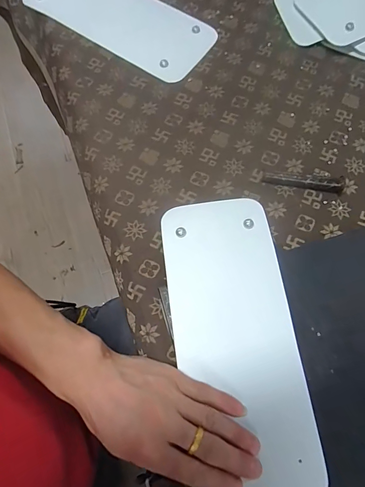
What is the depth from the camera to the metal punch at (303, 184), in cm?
38.7
